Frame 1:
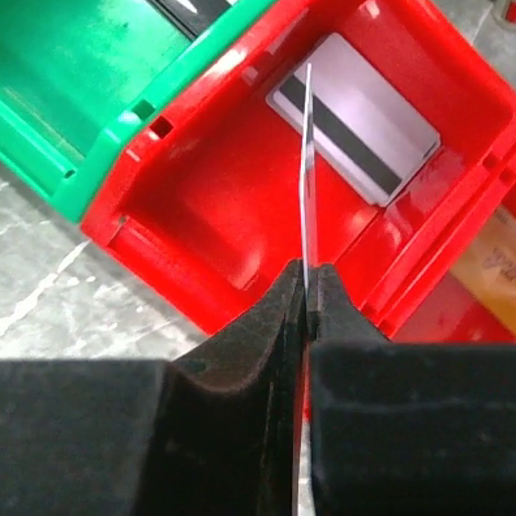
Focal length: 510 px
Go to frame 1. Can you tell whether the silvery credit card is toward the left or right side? Right
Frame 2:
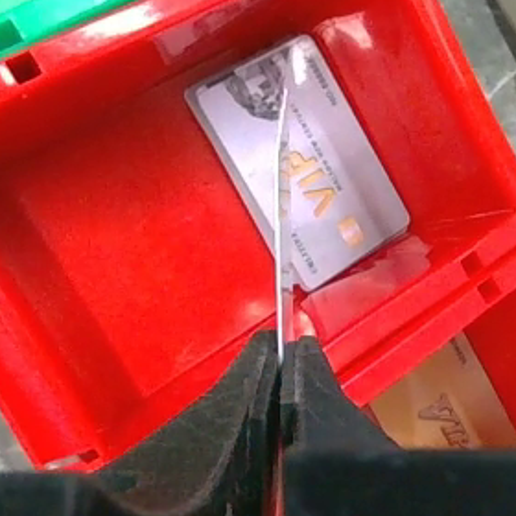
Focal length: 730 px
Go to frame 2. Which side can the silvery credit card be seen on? Right
